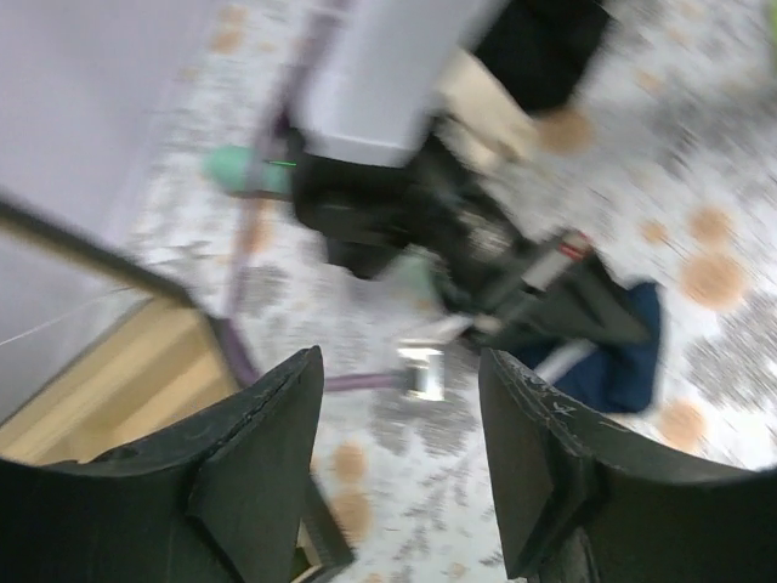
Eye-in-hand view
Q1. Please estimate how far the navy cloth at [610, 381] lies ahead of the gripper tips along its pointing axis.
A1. 10.7 cm

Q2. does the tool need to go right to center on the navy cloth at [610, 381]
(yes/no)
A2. yes

